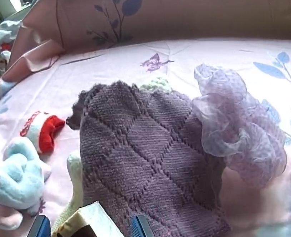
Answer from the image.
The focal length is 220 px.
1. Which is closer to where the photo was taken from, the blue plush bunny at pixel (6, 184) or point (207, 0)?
The blue plush bunny at pixel (6, 184)
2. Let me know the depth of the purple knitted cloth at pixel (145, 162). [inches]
5.9 inches
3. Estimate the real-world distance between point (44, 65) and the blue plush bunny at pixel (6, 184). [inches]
15.4 inches
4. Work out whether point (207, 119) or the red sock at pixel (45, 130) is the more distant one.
The red sock at pixel (45, 130)
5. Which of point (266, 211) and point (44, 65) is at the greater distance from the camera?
Point (44, 65)
